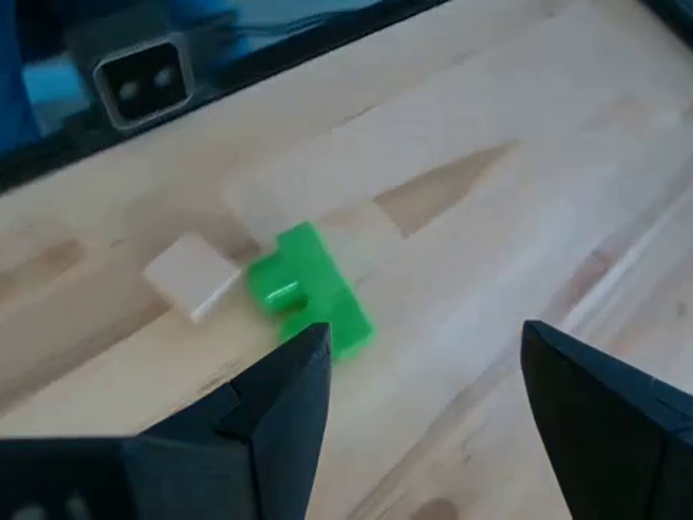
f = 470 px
camera to the tan block at (194, 275) distance pls
Give it in mm. A rough figure will do. roughly 210 millimetres
how far away is the spot at (100, 259) from the camera in this shot
Give it in mm. A rough figure will do. roughly 235 millimetres
What's the distance from my viewpoint to the spot at (204, 91) (mm)? A rough figure will do. roughly 284 millimetres
I need to know which is nearer the camera, the spot at (344, 136) or the green block at (309, 293). the green block at (309, 293)
If I'm looking through this camera, how far away is the spot at (334, 429) (mm)? A rough figure will do. roughly 223 millimetres
Is the gap between the camera and the spot at (465, 169) smaller than 200 millimetres? Yes or no? no
So how far is the spot at (344, 136) from the green block at (309, 293) (mm)? A rough figure will do. roughly 118 millimetres
What is the distance between the camera and the spot at (181, 119) (mm)? A rough figure will do. roughly 274 millimetres
